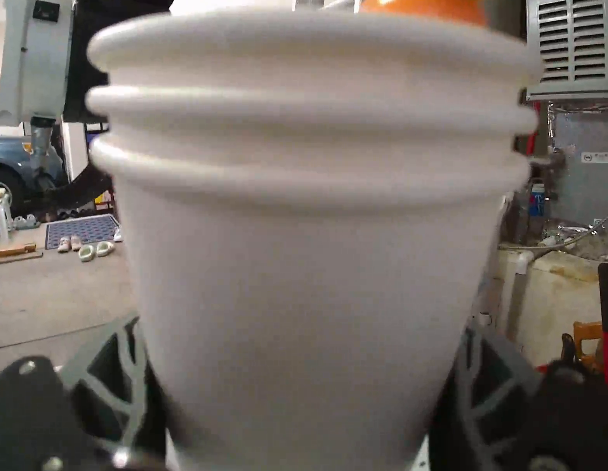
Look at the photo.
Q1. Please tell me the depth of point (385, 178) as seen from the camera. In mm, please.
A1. That's 46 mm.

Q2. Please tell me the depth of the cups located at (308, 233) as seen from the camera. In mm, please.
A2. That's 48 mm.

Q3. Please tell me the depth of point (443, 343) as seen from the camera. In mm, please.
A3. That's 67 mm.

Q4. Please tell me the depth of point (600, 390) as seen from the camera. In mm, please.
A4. That's 67 mm.

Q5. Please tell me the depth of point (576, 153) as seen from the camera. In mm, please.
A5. That's 1055 mm.

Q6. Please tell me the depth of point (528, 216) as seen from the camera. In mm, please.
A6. That's 1197 mm.

